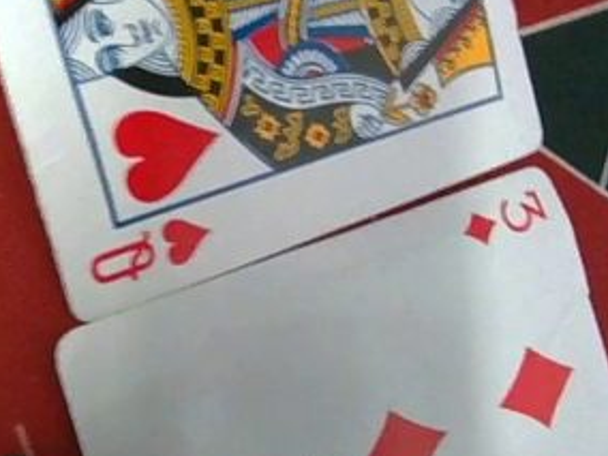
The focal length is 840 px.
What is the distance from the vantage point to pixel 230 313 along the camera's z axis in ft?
0.356

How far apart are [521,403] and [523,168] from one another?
1.45 inches

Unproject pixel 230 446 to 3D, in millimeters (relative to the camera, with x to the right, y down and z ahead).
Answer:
(-10, 28, 107)

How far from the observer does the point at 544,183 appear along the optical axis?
5.58 inches

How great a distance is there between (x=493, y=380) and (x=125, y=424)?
0.059 m

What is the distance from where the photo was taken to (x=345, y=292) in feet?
0.389

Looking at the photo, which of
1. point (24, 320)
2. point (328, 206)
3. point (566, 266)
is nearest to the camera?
point (24, 320)

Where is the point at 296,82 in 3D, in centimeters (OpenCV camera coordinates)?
(-0.1, -2.0, 11.6)

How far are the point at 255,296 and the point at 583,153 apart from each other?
0.069 metres

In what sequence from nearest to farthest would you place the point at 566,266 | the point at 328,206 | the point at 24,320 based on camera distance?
the point at 24,320, the point at 328,206, the point at 566,266

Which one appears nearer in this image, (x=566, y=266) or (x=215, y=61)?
(x=215, y=61)

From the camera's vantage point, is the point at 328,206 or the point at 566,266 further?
the point at 566,266

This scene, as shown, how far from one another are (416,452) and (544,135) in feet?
0.185

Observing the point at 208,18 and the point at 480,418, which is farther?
the point at 480,418

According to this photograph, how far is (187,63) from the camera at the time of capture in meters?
0.107

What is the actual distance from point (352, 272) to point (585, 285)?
46 mm

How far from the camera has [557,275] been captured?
0.465ft

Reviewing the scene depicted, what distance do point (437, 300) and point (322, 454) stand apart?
0.095 ft

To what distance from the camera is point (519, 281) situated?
0.137 m

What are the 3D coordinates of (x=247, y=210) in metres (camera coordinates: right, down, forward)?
(-0.008, -0.002, 0.111)

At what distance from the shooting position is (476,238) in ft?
0.435

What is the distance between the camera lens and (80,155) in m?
0.099

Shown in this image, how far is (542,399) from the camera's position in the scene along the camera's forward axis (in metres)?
0.138
